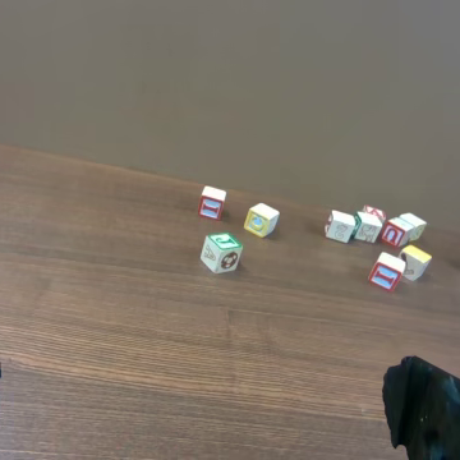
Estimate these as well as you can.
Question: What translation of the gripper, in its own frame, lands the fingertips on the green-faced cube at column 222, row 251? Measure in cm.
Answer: Move the gripper 2.5 cm right, 13.1 cm down and 29.8 cm forward.

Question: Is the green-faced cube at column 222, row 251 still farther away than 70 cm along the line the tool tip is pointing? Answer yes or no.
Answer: No.

